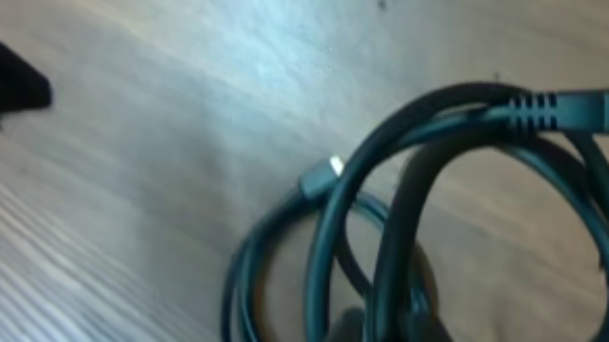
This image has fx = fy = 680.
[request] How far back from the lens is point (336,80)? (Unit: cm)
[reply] approximately 40.0 cm
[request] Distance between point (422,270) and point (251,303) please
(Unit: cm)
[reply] approximately 9.8 cm
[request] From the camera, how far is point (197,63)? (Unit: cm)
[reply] approximately 43.6 cm
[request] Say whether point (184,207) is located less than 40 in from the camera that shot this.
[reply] yep
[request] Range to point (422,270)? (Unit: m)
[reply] approximately 0.361 m
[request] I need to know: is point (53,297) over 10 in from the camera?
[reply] yep
